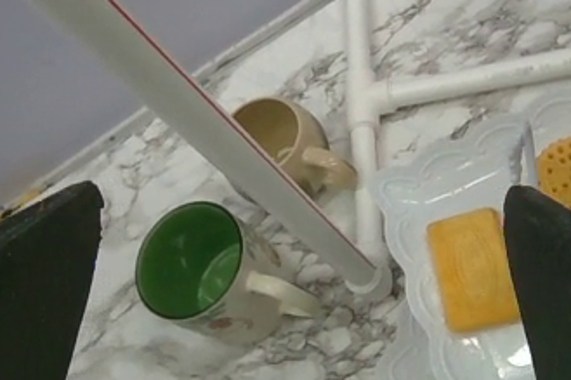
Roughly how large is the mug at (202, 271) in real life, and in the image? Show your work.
Physical size ~ 14.0 cm
Edges: (154, 228), (270, 332)
Size in pixels = sqrt((270 - 154)**2 + (332 - 228)**2) = 156 px
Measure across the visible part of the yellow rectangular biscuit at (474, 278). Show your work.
Physical size ~ 5.5 cm
Edges: (460, 215), (485, 327)
Size in pixels = sqrt((485 - 460)**2 + (327 - 215)**2) = 115 px
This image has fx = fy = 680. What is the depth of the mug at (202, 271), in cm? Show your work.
Depth = focal length * physical size / size in pixels = 680 * 14.0 / 156 = 61.0 cm
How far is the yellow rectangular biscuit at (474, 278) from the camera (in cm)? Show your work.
Depth = focal length * physical size / size in pixels = 680 * 5.5 / 115 = 32.5 cm
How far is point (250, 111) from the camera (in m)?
0.651
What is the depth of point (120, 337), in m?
0.678
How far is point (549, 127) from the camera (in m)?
0.348
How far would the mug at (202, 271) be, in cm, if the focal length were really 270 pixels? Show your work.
Depth = focal length * physical size / size in pixels = 270 * 14.0 / 156 = 24.2 cm
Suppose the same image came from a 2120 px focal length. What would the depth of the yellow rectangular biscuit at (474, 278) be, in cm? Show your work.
Depth = focal length * physical size / size in pixels = 2120 * 5.5 / 115 = 101.4 cm
